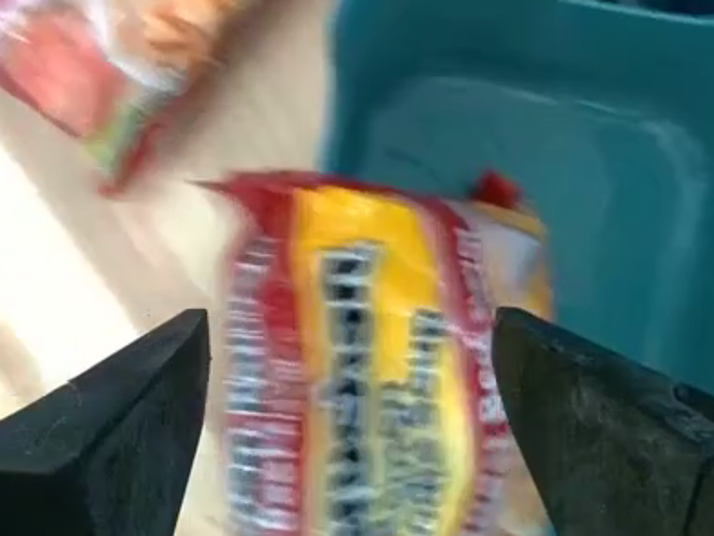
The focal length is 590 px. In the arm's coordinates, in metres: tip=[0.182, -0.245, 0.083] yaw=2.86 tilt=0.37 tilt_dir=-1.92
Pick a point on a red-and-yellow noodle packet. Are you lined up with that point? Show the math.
Red-and-yellow noodle packet: at (380, 357)
Going straight down, the gripper lands at: (358, 326)
Gap right in the image ~ 0.005 m
Gap up in the image ~ -0.007 m
Image right, in the arm's axes = (cos(yaw), sin(yaw)) = (cos(2.86), sin(2.86)) = (-0.961, 0.278)
Image up, in the arm's axes = (-sin(yaw), cos(yaw)) = (-0.278, -0.961)
Move = gap right * image right + gap up * image up = 0.005 * (-0.961, 0.278) + (-0.007) * (-0.278, -0.961) = (-0.003, 0.008) m
Goal = tip + move = (0.182, -0.245) + (-0.003, 0.008) = (0.179, -0.237) m
Distance to move = sqrt((-0.003)**2 + 0.008**2) = 0.009 m
Lined up (within 0.02 m)? 0.009 < 0.02, so yes
